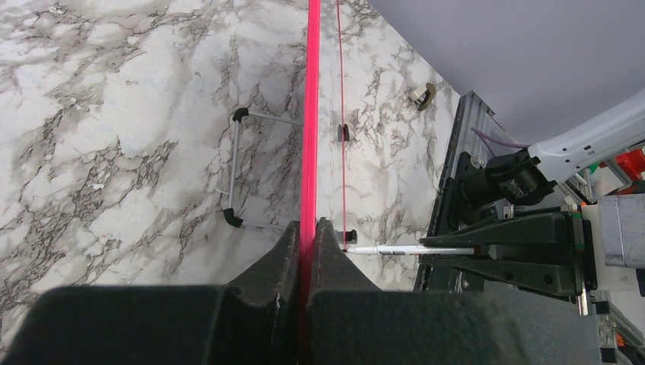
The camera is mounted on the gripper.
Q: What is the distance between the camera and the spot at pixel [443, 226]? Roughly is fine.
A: Around 0.56 m.
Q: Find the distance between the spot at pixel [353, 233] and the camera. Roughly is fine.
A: The camera is 0.45 m from the spot at pixel [353, 233].
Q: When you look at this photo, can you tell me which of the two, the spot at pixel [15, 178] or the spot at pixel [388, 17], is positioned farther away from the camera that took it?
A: The spot at pixel [388, 17] sits farther back.
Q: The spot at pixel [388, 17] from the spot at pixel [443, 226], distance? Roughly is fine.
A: About 0.50 m, straight-line.
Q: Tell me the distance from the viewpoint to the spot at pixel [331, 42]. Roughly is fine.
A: Maybe 0.59 m.
